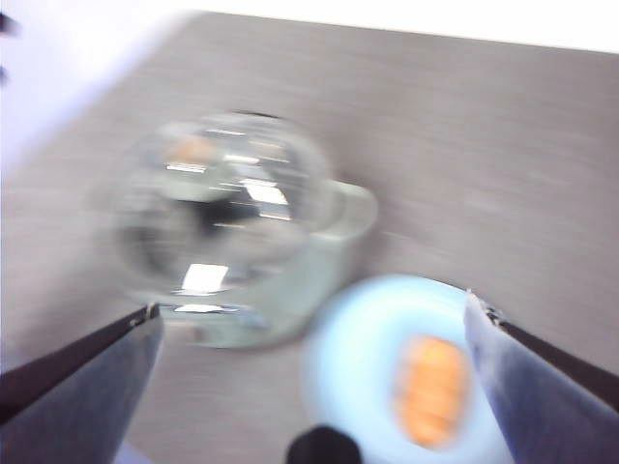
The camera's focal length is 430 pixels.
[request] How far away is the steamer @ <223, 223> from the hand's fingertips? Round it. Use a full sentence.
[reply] The distance from the fingertips to the steamer @ <223, 223> is 43 cm.
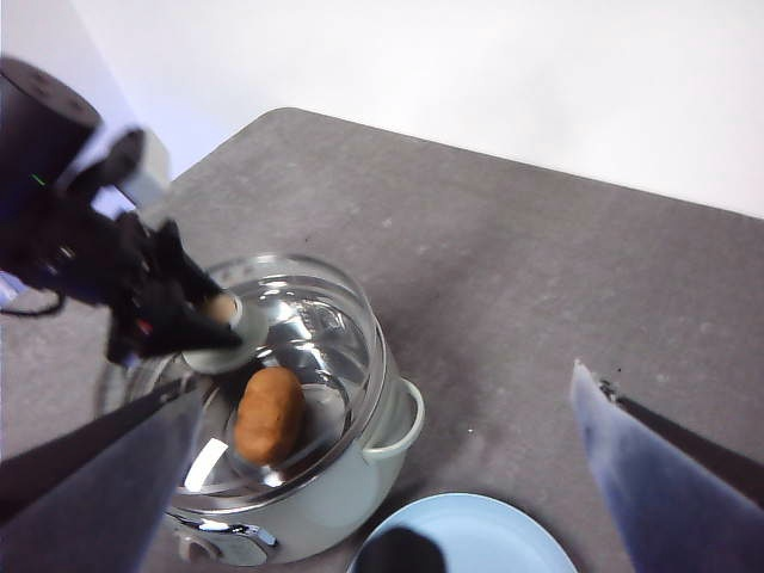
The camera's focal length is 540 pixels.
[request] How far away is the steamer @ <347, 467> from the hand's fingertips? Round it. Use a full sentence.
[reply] The distance from the fingertips to the steamer @ <347, 467> is 31 cm.
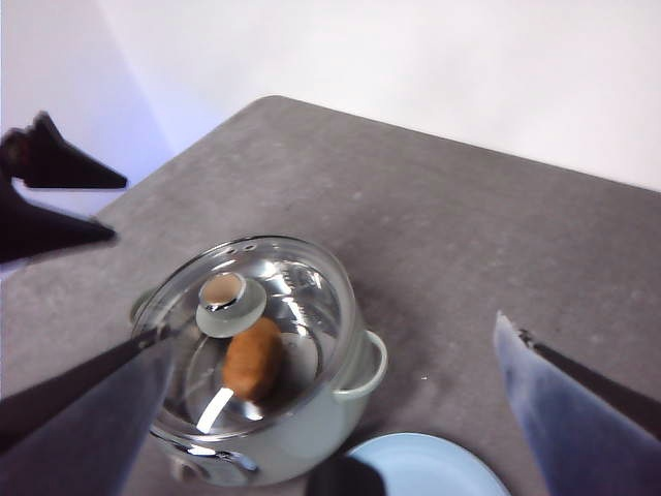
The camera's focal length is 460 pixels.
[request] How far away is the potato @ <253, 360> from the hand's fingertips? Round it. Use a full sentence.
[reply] The distance from the fingertips to the potato @ <253, 360> is 37 cm.
